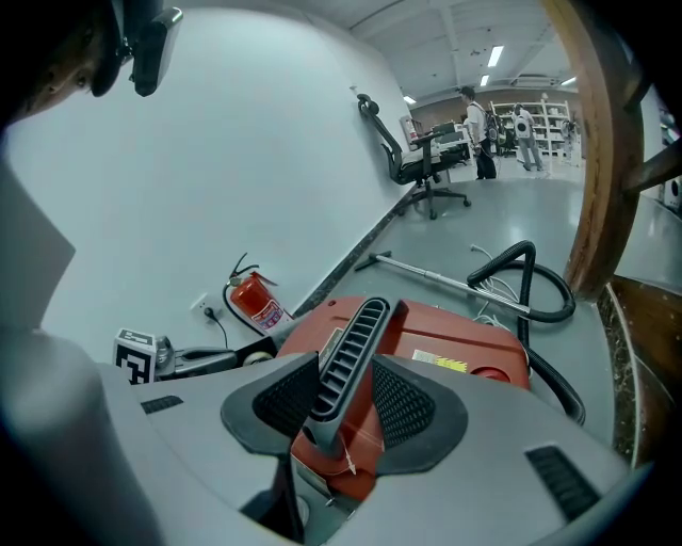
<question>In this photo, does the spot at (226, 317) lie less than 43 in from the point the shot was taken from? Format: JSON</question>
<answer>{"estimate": true}</answer>
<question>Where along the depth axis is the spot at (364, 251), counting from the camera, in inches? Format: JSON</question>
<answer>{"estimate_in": 46.4}</answer>
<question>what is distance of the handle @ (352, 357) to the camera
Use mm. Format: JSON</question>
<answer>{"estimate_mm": 105}</answer>
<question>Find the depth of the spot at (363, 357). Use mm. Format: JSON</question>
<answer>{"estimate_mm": 103}</answer>
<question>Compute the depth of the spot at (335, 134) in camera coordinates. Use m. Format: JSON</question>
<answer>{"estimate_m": 0.878}</answer>
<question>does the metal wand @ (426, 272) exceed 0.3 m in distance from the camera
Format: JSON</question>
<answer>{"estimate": true}</answer>
